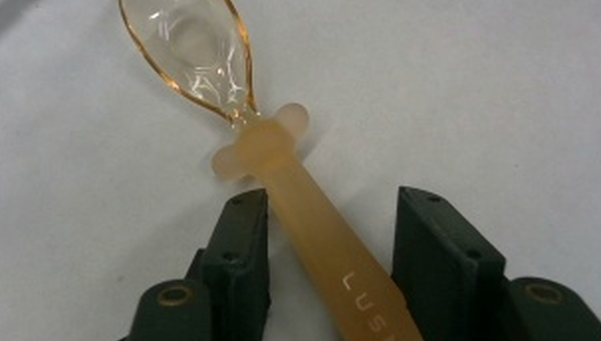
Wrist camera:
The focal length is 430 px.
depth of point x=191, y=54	5 inches.
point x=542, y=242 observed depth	4 inches.
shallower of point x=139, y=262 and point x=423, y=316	Point x=423, y=316.
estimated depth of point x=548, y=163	5 inches.
